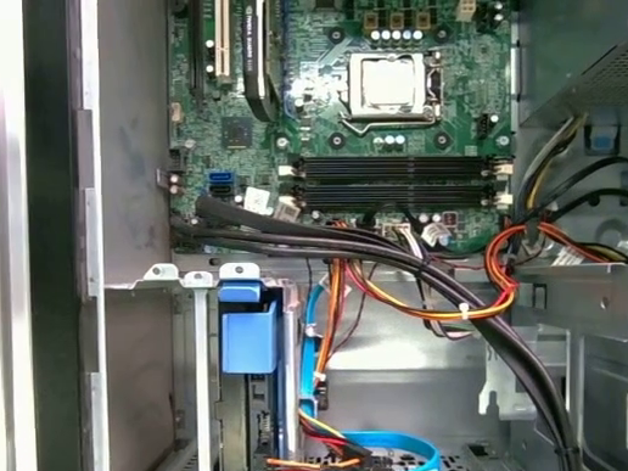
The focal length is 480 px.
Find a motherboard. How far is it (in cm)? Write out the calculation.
Position in the image: (355, 112)
Edges: (170, 126), (510, 126)
Apparent size = 510 - 170 = 340 px
Physical size: about 24.5 cm
Depth = focal length * physical size / apparent size = 480 * 24.5 / 340 = 34.6 cm
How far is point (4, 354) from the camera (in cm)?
37.5
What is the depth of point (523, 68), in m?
0.348
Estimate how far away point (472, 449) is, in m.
0.364
